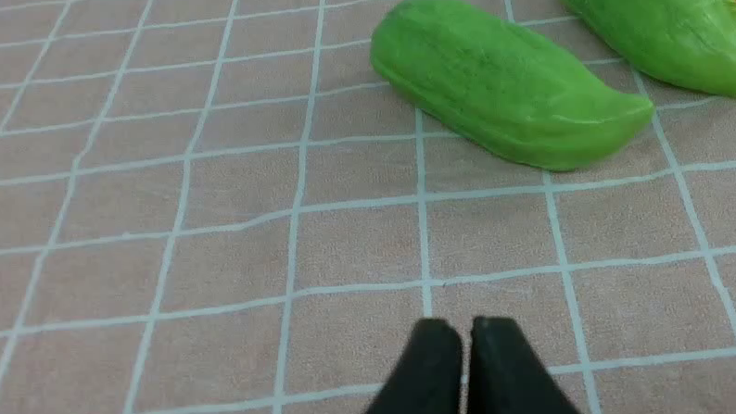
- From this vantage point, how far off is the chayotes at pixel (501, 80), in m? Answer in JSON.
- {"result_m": 0.296}
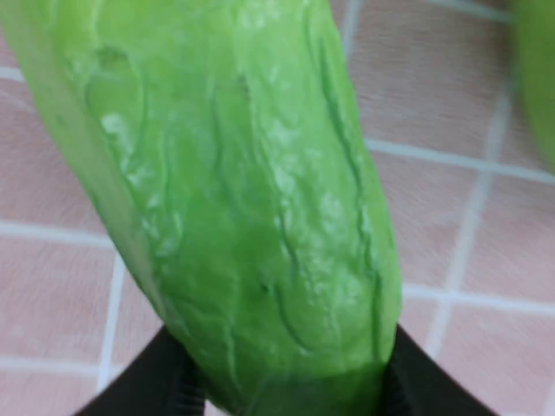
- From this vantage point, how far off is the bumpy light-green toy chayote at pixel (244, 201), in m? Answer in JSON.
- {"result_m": 0.072}
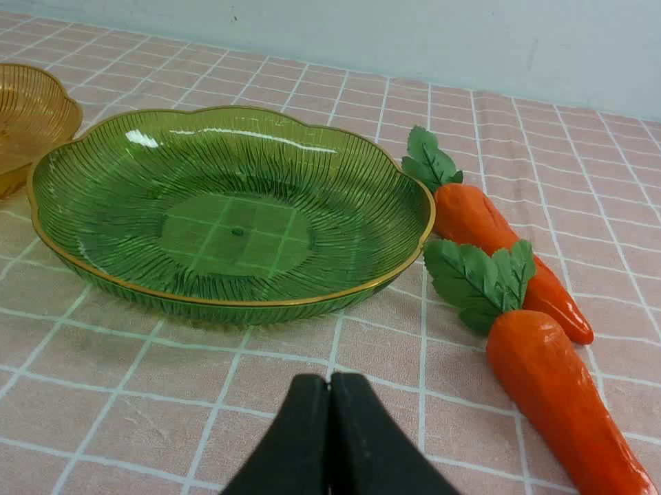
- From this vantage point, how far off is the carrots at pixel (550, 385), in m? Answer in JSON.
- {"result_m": 0.292}
